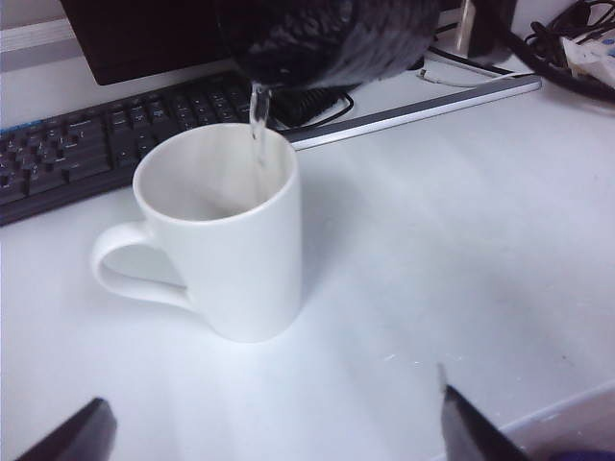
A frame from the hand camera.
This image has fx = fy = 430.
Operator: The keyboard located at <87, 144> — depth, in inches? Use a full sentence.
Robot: Looking through the camera, the keyboard located at <87, 144> is about 16.5 in away.
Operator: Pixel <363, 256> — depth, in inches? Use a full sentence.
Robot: Looking through the camera, pixel <363, 256> is about 13.4 in away.
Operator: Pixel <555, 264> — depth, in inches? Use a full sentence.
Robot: Looking through the camera, pixel <555, 264> is about 12.8 in away.
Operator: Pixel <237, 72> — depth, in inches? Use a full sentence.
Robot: Looking through the camera, pixel <237, 72> is about 19.7 in away.
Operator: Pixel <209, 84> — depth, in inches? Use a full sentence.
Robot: Looking through the camera, pixel <209, 84> is about 19.0 in away.
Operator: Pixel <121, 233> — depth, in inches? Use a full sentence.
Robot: Looking through the camera, pixel <121, 233> is about 9.1 in away.
